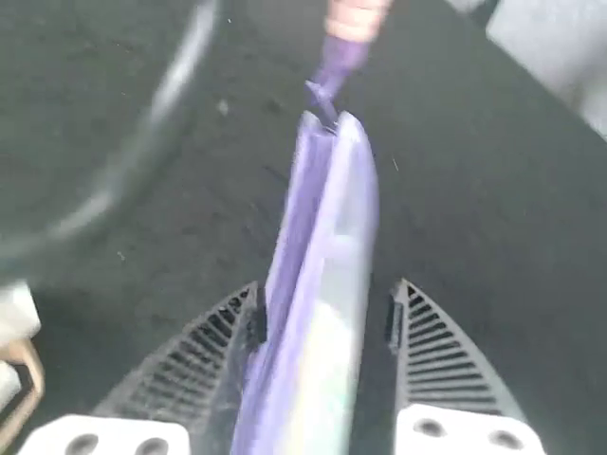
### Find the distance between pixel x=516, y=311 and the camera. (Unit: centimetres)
The camera is 29.5 cm from pixel x=516, y=311.

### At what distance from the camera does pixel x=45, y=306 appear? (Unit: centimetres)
Pixel x=45, y=306 sits about 24.2 cm away.

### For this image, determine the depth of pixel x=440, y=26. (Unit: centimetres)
That's 45.1 cm.

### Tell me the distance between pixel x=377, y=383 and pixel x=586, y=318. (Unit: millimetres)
They're about 167 mm apart.

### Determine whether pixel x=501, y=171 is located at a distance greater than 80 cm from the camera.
no

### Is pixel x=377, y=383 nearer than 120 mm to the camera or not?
no

